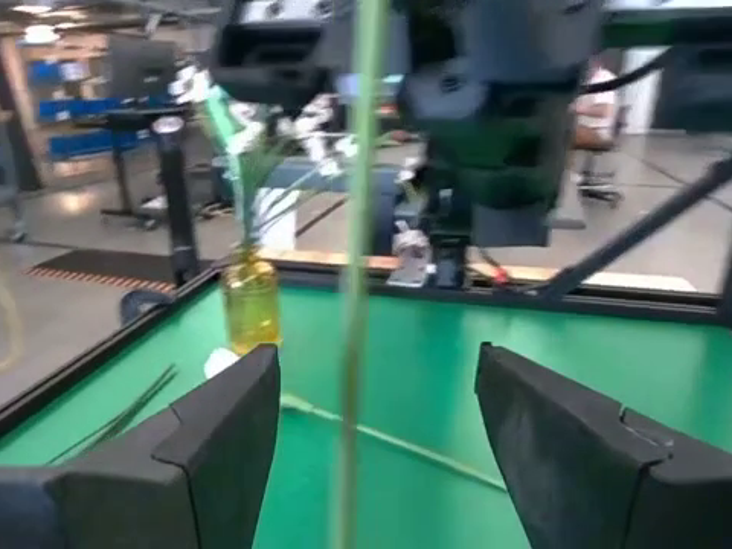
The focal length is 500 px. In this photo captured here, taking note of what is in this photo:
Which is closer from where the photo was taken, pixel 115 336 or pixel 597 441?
pixel 597 441

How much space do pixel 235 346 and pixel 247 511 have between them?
0.515m

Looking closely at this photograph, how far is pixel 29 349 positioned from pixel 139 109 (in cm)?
236.5

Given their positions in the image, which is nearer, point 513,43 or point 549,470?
point 549,470

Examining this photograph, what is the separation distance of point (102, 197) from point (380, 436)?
17.378 ft

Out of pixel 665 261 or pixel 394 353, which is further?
pixel 665 261

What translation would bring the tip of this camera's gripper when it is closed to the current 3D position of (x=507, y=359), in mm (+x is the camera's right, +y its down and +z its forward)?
(24, -4, -13)

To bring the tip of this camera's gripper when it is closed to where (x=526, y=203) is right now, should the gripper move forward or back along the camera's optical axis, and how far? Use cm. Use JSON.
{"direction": "forward", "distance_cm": 14.2}

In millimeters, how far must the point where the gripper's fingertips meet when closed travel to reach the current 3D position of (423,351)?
487

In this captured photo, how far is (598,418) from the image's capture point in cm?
7.2

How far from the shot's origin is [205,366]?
548 mm

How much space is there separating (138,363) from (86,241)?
374.9cm

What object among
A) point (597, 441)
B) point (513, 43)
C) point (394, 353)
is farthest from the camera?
point (394, 353)

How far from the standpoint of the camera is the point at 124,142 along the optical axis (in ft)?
13.629

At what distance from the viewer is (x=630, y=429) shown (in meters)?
0.069

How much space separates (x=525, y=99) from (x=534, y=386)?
11.0 centimetres

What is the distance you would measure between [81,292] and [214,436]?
128.75 inches

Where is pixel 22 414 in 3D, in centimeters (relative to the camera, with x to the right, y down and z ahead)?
(-33.0, 13.4, 45.0)

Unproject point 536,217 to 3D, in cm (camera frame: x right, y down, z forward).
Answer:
(8.6, -2.9, 25.6)

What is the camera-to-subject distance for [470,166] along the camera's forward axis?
0.211m

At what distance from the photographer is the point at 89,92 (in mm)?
4902

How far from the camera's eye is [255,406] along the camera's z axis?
0.083 m

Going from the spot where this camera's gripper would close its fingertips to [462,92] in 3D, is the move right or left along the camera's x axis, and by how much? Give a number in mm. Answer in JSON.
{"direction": "right", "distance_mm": 28}

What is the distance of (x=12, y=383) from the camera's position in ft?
6.486

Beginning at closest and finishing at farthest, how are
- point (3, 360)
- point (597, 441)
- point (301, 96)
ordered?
point (597, 441)
point (301, 96)
point (3, 360)

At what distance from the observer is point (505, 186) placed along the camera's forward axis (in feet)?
0.749

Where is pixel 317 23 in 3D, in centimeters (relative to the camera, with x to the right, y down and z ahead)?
(-1.7, -9.0, 17.6)
